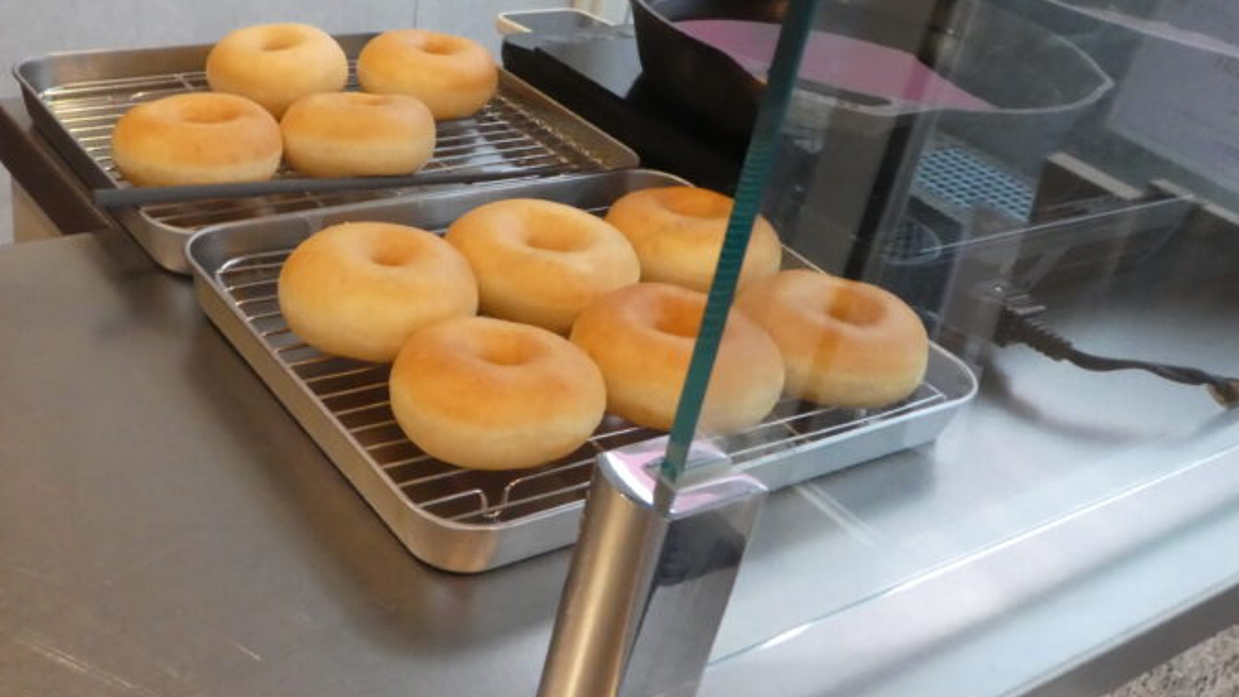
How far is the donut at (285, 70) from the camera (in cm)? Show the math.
Edges: (205, 70), (349, 70)
Physical size ≈ 8.4 cm
Apparent size = 349 − 205 = 144 px
Focal length ≈ 1310 px
Depth = focal length × physical size / apparent size = 1310 × 8.4 / 144 = 76.4 cm
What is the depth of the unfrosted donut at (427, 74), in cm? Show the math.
Edges: (365, 44), (494, 95)
Physical size ≈ 8.4 cm
Apparent size = √((494 − 365)² + (95 − 44)²) = 139 px
Depth = focal length × physical size / apparent size = 1310 × 8.4 / 139 = 79.2 cm
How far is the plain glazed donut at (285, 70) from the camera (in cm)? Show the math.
Edges: (204, 69), (349, 69)
Physical size ≈ 8.4 cm
Apparent size = 349 − 204 = 145 px
Depth = focal length × physical size / apparent size = 1310 × 8.4 / 145 = 75.9 cm
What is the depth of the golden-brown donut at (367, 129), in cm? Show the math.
Edges: (280, 134), (436, 134)
Physical size ≈ 8.3 cm
Apparent size = 436 − 280 = 156 px
Depth = focal length × physical size / apparent size = 1310 × 8.3 / 156 = 69.7 cm
